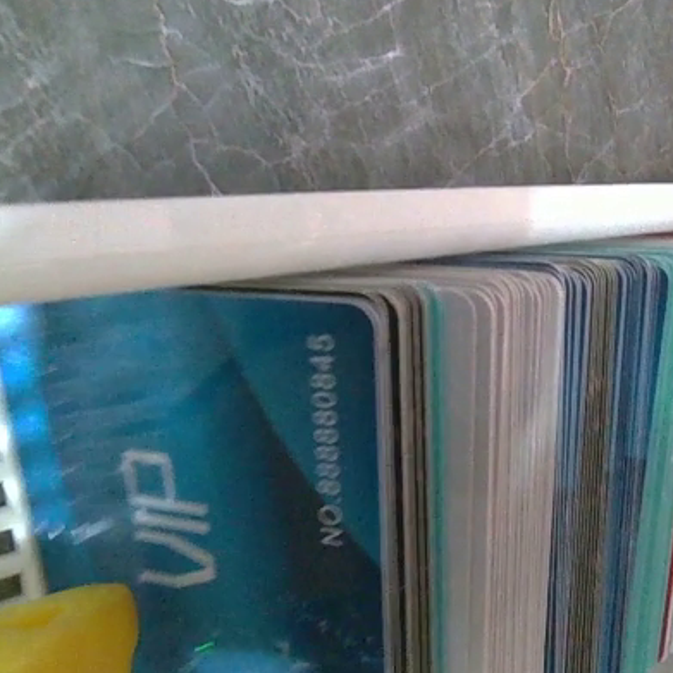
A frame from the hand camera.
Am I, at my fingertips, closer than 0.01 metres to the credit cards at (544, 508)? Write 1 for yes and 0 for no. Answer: 0
